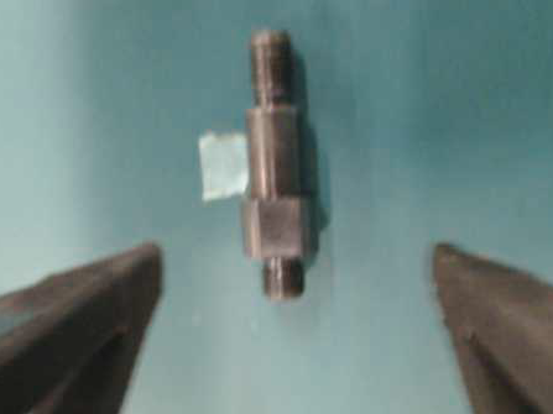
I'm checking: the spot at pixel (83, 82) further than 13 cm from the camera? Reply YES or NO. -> YES
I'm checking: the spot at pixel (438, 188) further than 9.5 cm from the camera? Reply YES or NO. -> YES
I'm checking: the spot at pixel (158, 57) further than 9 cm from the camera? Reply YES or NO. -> YES
